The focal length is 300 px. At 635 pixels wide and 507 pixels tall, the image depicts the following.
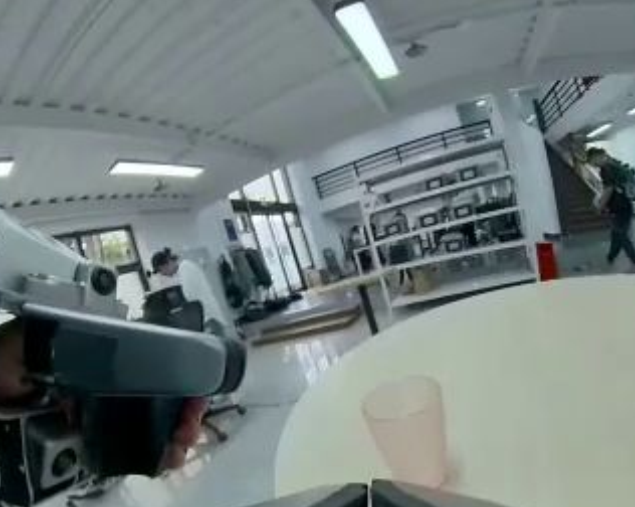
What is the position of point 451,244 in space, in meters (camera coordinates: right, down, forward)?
(1.792, -0.175, 3.903)

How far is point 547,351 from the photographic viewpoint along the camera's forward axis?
418mm

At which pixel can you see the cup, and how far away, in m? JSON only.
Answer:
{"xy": [402, 425], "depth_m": 0.244}

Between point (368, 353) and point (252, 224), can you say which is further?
point (252, 224)

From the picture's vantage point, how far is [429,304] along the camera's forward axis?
12.807 ft

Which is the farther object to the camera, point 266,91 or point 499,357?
point 266,91

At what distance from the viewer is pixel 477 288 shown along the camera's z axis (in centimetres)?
349.7

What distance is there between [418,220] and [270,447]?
321.6cm

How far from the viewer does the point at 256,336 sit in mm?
5252

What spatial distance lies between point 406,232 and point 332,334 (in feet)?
5.935

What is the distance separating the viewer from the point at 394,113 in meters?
4.239

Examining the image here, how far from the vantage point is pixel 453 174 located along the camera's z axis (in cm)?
372.7

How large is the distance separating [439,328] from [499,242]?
344.1cm

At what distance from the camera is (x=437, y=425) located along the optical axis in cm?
24.7

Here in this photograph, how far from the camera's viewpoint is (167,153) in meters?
3.723

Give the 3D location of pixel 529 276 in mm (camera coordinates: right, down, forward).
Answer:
(2646, 183, 3263)

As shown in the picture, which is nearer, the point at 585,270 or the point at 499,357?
the point at 499,357

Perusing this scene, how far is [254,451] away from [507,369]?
245.6cm
